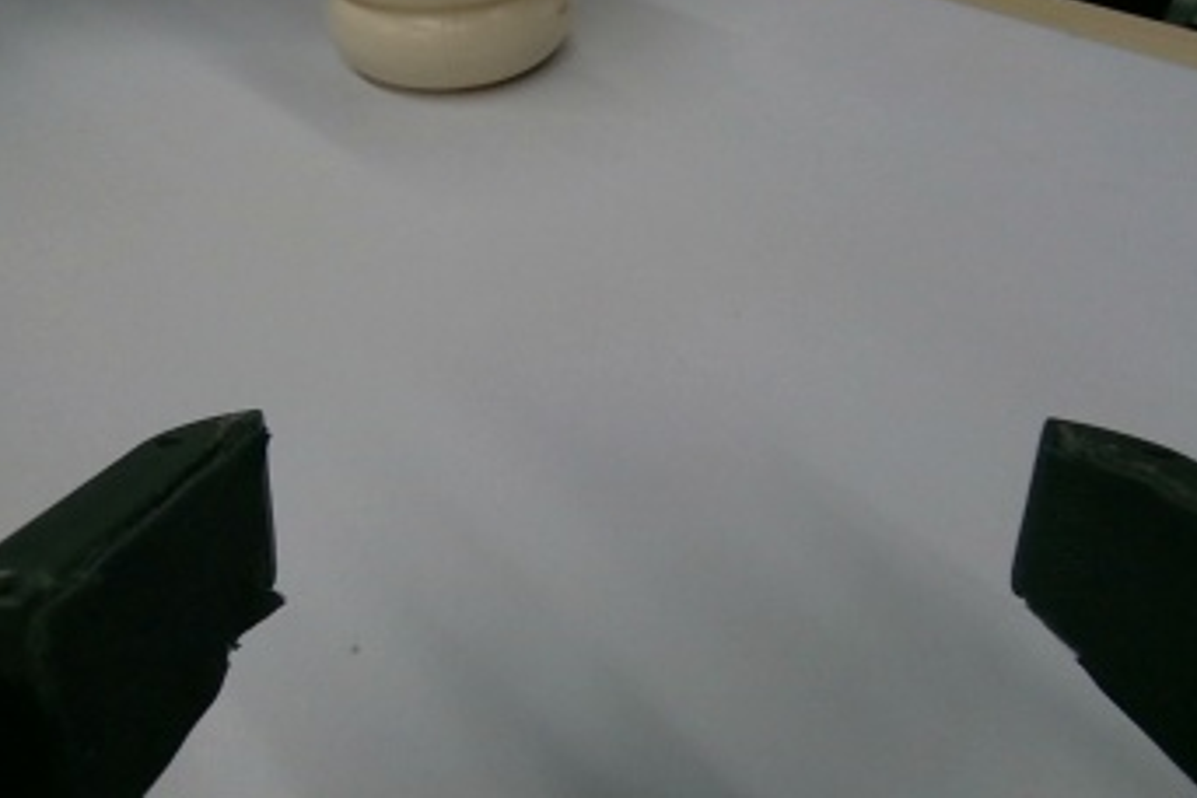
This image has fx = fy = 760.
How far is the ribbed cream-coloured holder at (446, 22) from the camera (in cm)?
30.3
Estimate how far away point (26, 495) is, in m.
0.19
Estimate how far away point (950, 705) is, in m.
0.14
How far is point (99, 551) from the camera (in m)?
0.06
